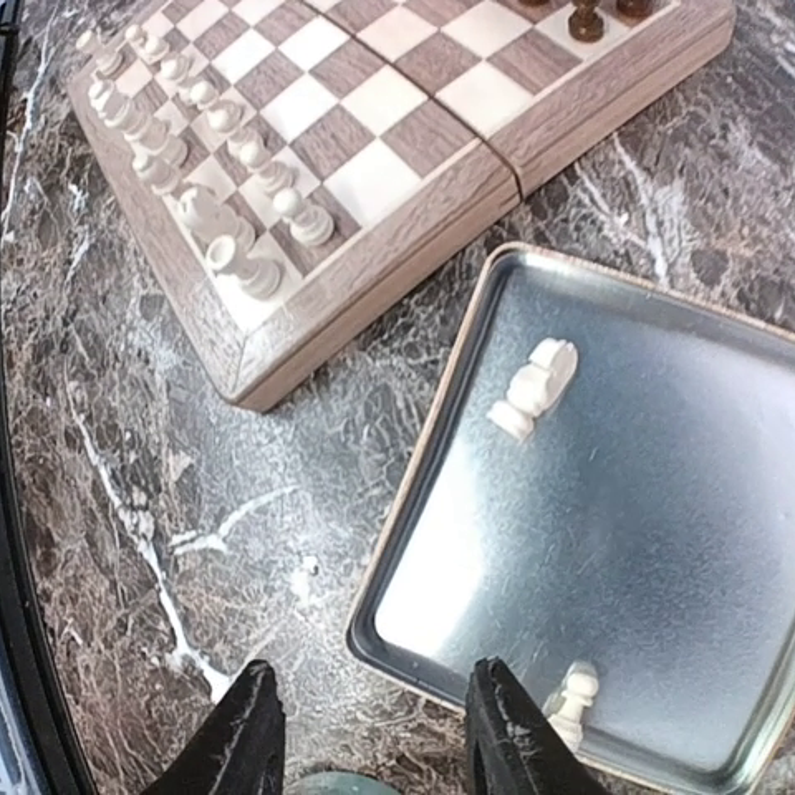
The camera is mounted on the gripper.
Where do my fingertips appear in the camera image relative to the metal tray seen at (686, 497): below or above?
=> In the camera image, the fingertips are below the metal tray seen at (686, 497).
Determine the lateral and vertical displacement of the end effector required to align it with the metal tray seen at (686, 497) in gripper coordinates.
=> It's 11.1 centimeters to the right and 2.2 centimeters down.
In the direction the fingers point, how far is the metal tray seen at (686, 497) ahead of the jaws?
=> 8.5 centimeters ahead.
